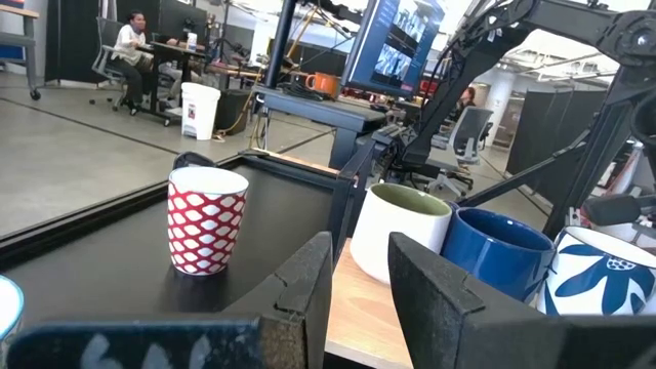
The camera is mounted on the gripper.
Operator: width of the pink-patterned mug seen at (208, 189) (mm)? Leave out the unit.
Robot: 76
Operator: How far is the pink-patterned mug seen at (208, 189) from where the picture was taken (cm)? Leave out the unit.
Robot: 36.6
